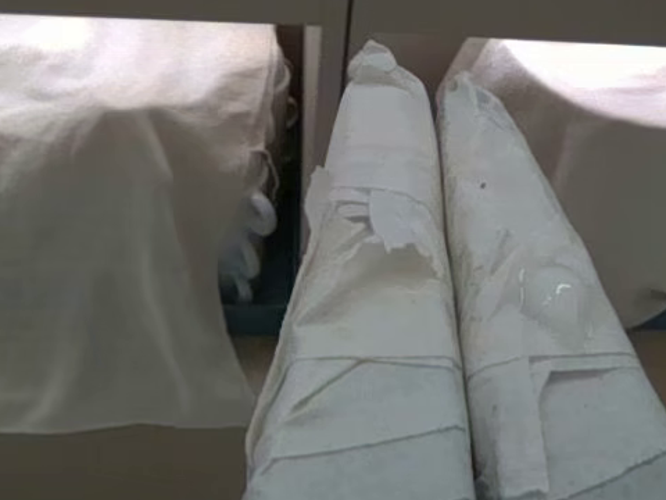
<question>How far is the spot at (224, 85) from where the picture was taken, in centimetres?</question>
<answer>74.6 cm</answer>
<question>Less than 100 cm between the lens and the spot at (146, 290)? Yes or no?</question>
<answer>yes</answer>
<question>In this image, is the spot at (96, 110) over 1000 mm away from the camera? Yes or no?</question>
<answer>no</answer>
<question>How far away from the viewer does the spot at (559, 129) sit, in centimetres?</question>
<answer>74.3 cm</answer>
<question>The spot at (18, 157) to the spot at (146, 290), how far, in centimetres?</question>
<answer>14.9 cm</answer>
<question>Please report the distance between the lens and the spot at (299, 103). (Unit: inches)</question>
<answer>32.0 in</answer>
